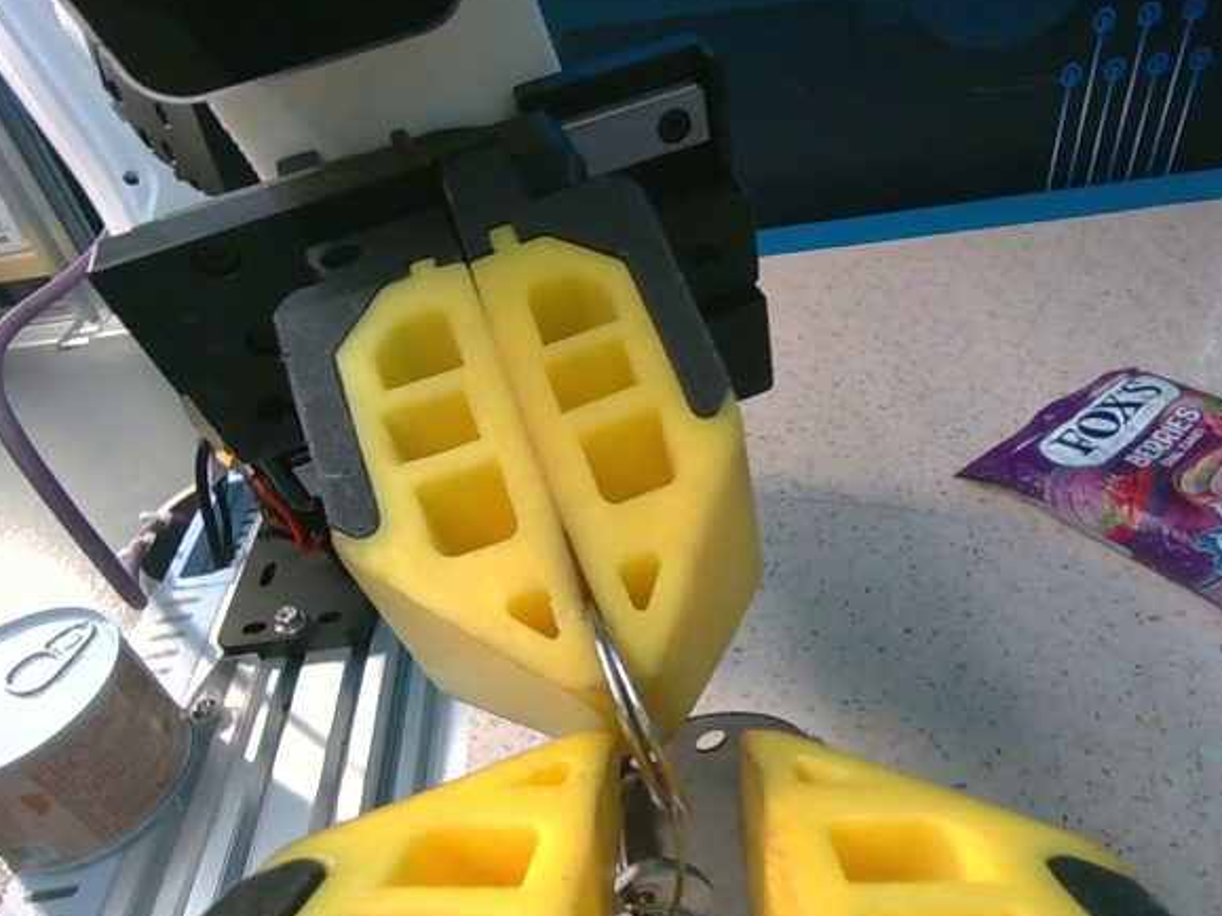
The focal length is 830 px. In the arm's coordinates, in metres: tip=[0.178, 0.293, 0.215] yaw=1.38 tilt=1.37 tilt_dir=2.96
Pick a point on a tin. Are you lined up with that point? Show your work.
Tin: pixel (70, 722)
Where the gripper would land if lowered vertically: (678, 773)
Gap right in the image: about -0.213 m
Gap up in the image: about 0.113 m
Image right, in the arm's axes = (cos(yaw), sin(yaw)) = (cos(1.38), sin(1.38)) = (0.190, 0.982)
Image up, in the arm's axes = (-sin(yaw), cos(yaw)) = (-0.982, 0.190)
Move = gap right * image right + gap up * image up = -0.213 * (0.190, 0.982) + 0.113 * (-0.982, 0.190) = (-0.151, -0.188) m
Goal = tip + move = (0.178, 0.293) + (-0.151, -0.188) = (0.027, 0.105) m
Length of the move = sqrt((-0.151)^2 + (-0.188)^2) = 0.241 m
Lined up (within 0.02 m)? 0.241 >= 0.02, so no
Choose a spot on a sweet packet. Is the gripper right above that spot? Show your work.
Sweet packet: pixel (1168, 492)
Where the gripper would land if lowered vertically: (678, 773)
Gap right in the image: about 0.216 m
Gap up in the image: about 0.237 m
Image right, in the arm's axes = (cos(yaw), sin(yaw)) = (cos(1.38), sin(1.38)) = (0.190, 0.982)
Image up, in the arm's axes = (-sin(yaw), cos(yaw)) = (-0.982, 0.190)
Move = gap right * image right + gap up * image up = 0.216 * (0.190, 0.982) + 0.237 * (-0.982, 0.190) = (-0.192, 0.257) m
Goal = tip + move = (0.178, 0.293) + (-0.192, 0.257) = (-0.014, 0.550) m
Length of the move = sqrt((-0.192)^2 + 0.257^2) = 0.321 m
Lined up (within 0.02 m)? 0.321 >= 0.02, so no
